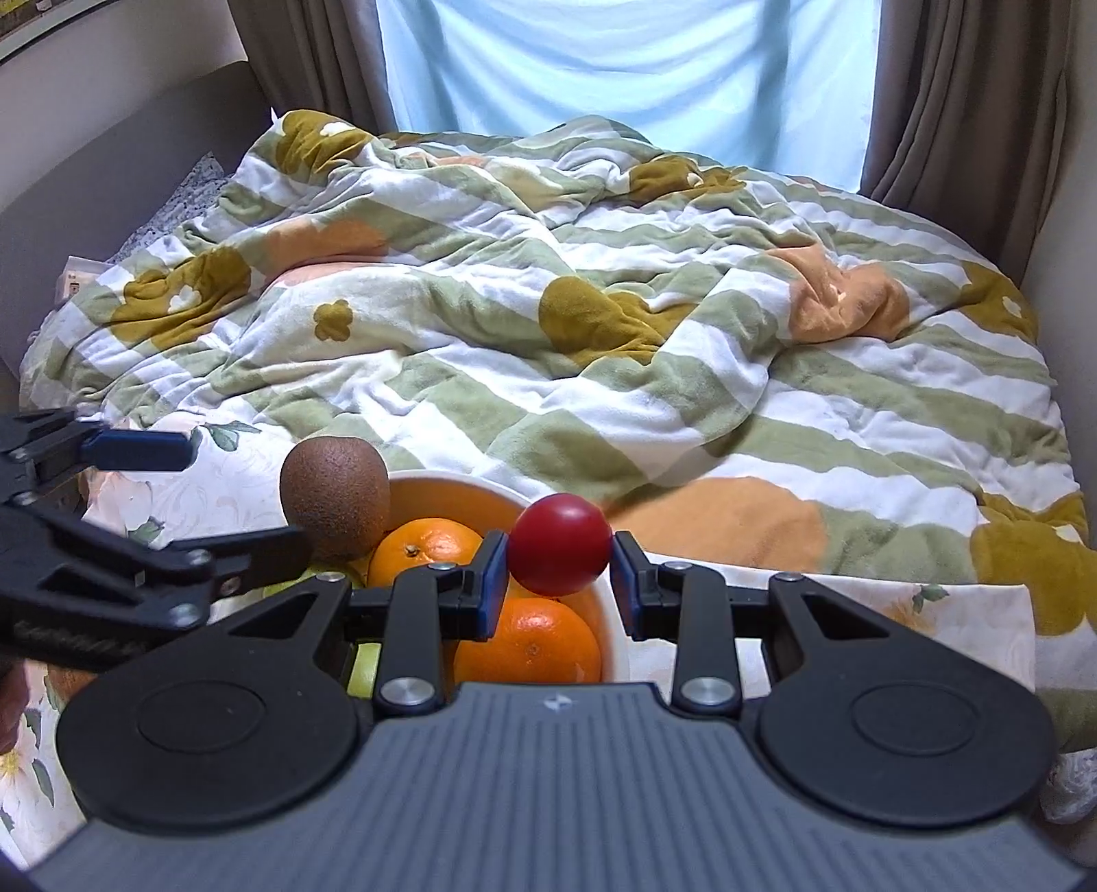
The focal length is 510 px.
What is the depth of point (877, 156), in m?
0.882
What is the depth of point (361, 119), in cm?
119.2
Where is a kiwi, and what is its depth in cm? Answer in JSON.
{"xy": [333, 484], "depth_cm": 20.7}
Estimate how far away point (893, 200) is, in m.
0.897
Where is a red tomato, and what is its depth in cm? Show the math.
Pixel: (557, 549)
Edge pixels: (535, 593), (584, 500)
Size in pixels = √((584 − 535)² + (593 − 500)²) = 105 px
Actual size ≈ 2.9 cm
Depth = focal length × actual size ÷ size in pixels = 510 × 2.9 ÷ 105 = 14.1 cm
